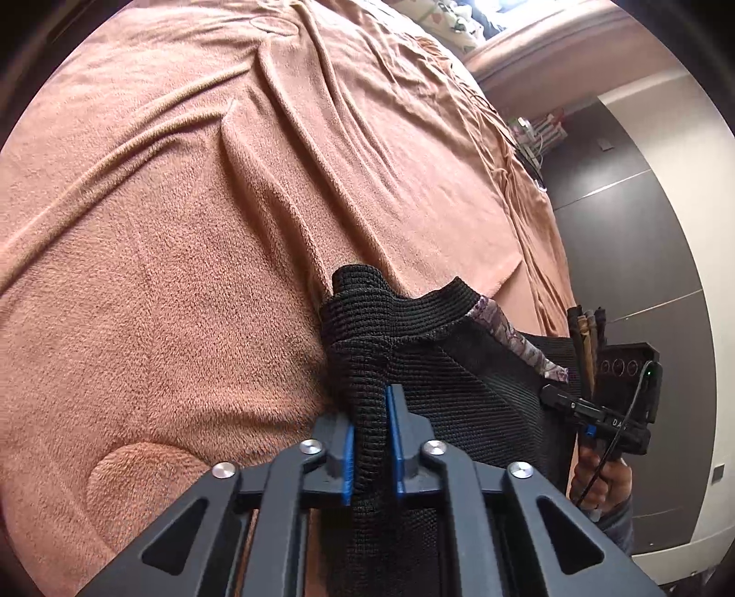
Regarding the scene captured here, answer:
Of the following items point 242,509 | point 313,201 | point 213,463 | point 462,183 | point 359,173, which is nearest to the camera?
point 242,509

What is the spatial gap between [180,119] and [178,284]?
0.104m

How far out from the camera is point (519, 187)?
0.480 meters

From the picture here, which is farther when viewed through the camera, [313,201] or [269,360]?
[313,201]

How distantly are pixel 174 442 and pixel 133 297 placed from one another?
2.26 inches

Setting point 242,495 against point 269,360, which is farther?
point 269,360

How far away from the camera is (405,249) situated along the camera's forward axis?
19.2cm

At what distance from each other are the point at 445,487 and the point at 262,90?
0.833 feet

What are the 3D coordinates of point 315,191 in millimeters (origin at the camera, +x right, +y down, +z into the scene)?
(-32, -75, 154)

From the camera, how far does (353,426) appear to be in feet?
0.317

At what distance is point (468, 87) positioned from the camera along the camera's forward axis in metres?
0.593

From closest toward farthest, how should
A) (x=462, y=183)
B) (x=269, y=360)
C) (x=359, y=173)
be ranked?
(x=269, y=360) < (x=359, y=173) < (x=462, y=183)

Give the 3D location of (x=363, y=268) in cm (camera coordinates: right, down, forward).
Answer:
(-0.3, -2.2, 12.9)

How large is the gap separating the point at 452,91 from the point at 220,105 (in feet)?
1.464

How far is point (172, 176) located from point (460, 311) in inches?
6.83

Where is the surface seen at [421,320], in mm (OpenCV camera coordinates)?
(27, 2, 143)

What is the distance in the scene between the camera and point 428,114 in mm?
308

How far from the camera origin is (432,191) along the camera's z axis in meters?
0.252

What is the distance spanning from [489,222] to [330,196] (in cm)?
25.7

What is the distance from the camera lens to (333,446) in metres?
0.083

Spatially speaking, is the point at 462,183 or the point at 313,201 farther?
the point at 462,183

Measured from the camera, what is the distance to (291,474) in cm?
6.7

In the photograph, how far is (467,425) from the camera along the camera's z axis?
0.467 ft
